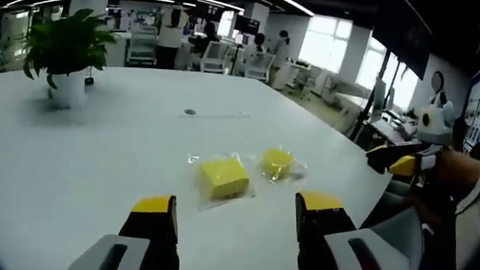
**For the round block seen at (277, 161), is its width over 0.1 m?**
No

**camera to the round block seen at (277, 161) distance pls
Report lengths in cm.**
About 43.2 cm.

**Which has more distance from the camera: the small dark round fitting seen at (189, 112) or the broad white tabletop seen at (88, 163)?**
That's the small dark round fitting.

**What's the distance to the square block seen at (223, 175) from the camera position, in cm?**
It's roughly 34.0 cm from the lens.

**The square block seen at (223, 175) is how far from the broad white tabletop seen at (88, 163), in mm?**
I'd say 303 mm.

